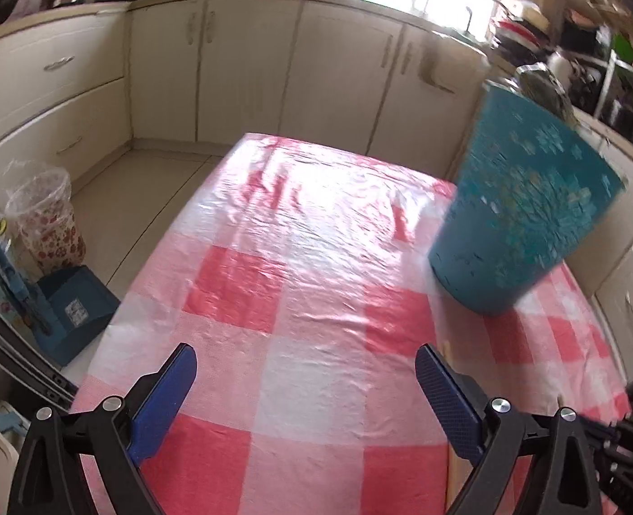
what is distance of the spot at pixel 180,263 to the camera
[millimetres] 163 mm.
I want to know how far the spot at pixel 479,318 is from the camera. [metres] 0.194 m.
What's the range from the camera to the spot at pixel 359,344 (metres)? 0.157 m.
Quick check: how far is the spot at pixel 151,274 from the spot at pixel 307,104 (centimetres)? 100.2 cm.
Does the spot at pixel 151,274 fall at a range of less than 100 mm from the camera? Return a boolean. False
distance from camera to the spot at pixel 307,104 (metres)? 0.954 m.
